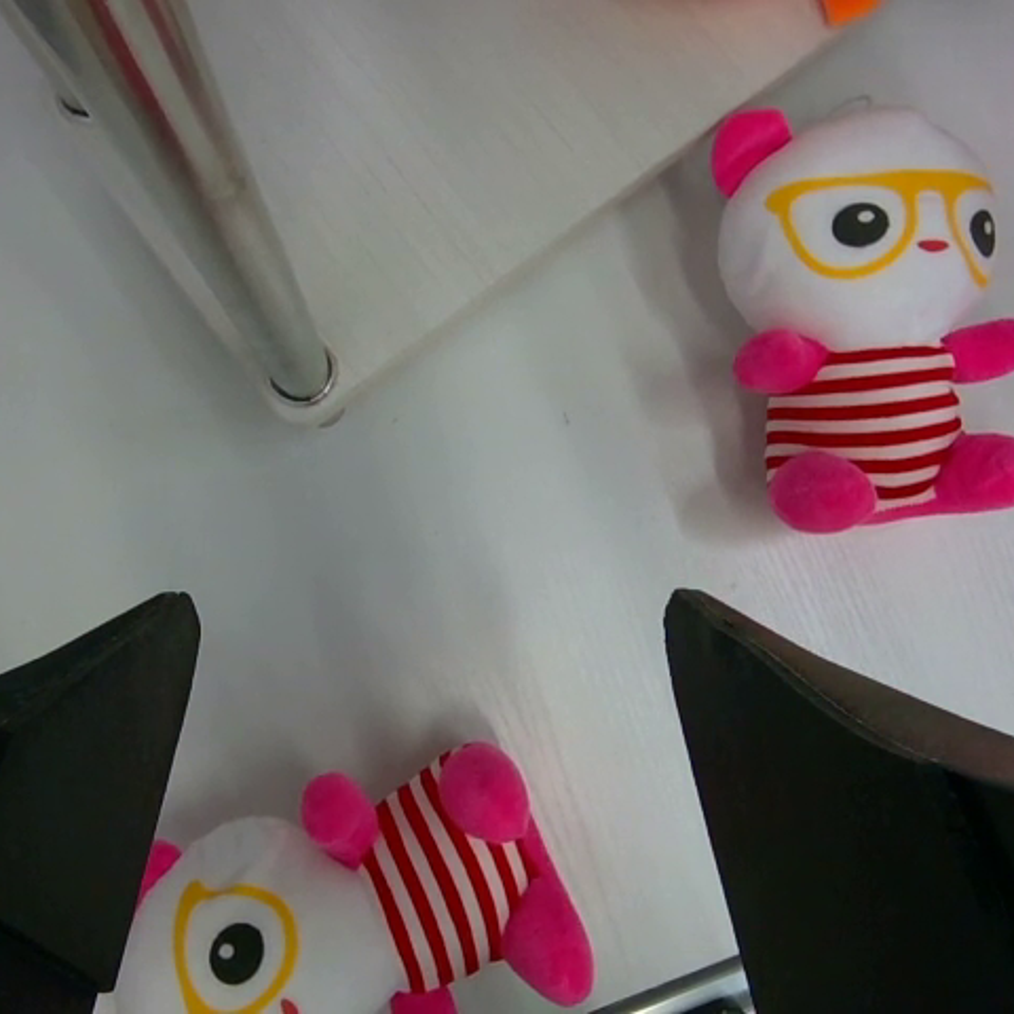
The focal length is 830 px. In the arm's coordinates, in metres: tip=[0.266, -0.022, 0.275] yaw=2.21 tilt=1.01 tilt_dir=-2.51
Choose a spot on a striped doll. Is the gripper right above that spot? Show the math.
Striped doll: pixel (856, 254)
Going straight down, the gripper lands at: (434, 622)
Gap right in the image ~ 0.179 m
Gap up in the image ~ 0.151 m
Image right, in the arm's axes = (cos(yaw), sin(yaw)) = (cos(2.21), sin(2.21)) = (-0.597, 0.803)
Image up, in the arm's axes = (-sin(yaw), cos(yaw)) = (-0.803, -0.597)
Move = gap right * image right + gap up * image up = 0.179 * (-0.597, 0.803) + 0.151 * (-0.803, -0.597) = (-0.228, 0.054) m
New position = tip + move = (0.266, -0.022) + (-0.228, 0.054) = (0.038, 0.032) m
Length of the move = sqrt((-0.228)**2 + 0.054**2) = 0.234 m
Lined up (within 0.02 m)? 0.234 >= 0.02, so no
